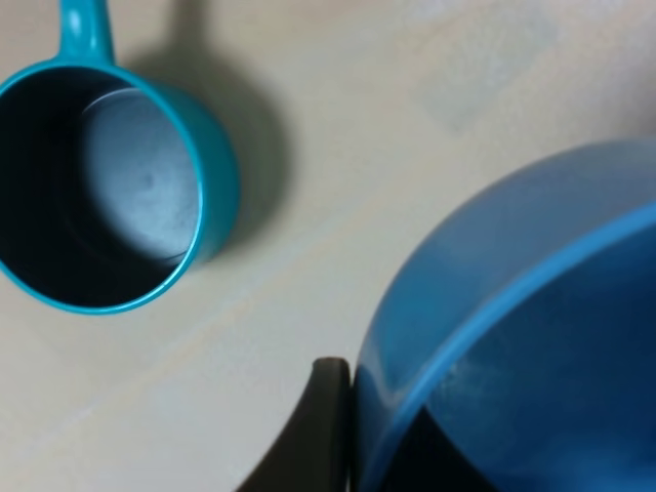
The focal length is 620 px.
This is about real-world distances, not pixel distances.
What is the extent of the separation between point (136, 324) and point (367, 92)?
180 mm

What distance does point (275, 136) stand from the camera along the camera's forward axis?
12.55 inches

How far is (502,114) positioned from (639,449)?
18.8 centimetres

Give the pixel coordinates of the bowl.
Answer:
(513, 309)

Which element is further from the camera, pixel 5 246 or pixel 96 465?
pixel 96 465

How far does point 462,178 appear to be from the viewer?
1.017 ft

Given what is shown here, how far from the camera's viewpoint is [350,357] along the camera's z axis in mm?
337

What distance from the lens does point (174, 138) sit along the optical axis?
32.5cm

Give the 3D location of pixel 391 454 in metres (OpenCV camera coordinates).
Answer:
(0.008, 0.028, 0.086)

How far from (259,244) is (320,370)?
224mm

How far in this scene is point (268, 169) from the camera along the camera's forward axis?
323 mm

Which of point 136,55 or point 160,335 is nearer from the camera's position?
point 136,55

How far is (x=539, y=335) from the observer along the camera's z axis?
0.145 meters

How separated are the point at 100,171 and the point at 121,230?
0.032 meters

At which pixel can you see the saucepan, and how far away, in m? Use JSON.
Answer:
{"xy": [104, 185], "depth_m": 0.333}

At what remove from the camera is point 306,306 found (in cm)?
33.5

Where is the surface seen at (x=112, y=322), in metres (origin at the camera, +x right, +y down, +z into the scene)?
(-0.125, 0.041, 0.353)

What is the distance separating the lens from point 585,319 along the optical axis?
14.4cm
